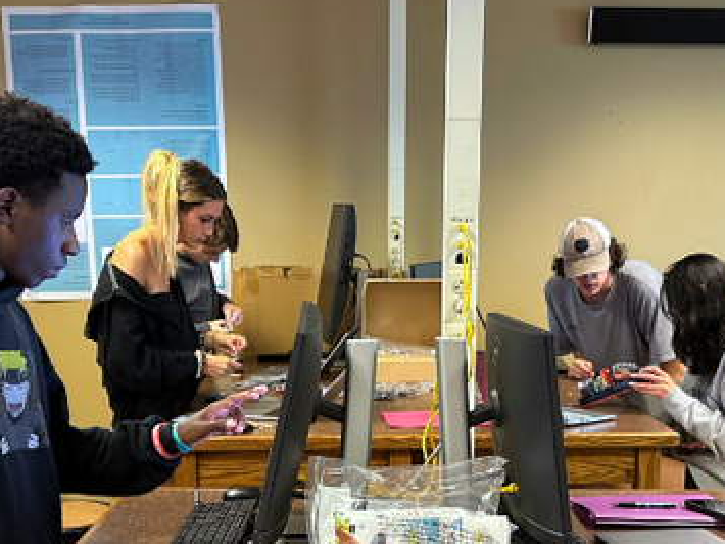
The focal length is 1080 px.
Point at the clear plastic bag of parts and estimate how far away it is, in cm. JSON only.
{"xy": [395, 491], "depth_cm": 133.7}
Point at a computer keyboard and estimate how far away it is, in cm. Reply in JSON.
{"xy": [207, 538], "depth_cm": 146.5}
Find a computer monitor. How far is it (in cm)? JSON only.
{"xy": [534, 446], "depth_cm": 131.2}
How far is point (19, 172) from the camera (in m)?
1.342
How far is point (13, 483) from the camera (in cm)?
133.2
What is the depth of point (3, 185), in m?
1.344
